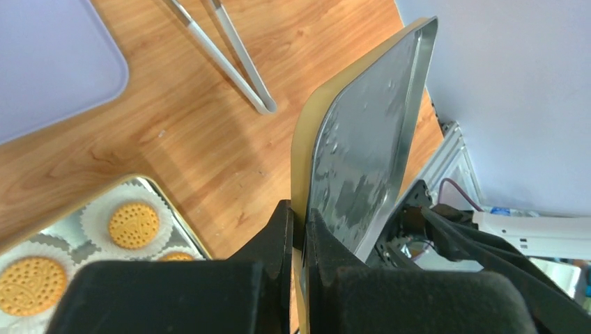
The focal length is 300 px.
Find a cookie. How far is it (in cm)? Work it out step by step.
Position in the image: (33, 280)
Edge pixels: (33, 257), (33, 314)
Apparent span = 314 - 257 = 57 px
Actual span ~ 4.9 cm
Depth = focal length * actual span / apparent span = 300 * 4.9 / 57 = 25.8 cm
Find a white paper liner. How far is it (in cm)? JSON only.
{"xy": [126, 194], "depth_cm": 30.5}
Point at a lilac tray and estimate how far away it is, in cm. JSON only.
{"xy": [64, 71], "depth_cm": 28.8}
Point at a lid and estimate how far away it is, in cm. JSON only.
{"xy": [359, 113], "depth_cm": 17.0}
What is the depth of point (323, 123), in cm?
11.6
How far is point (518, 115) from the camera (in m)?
0.65
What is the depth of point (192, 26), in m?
0.34
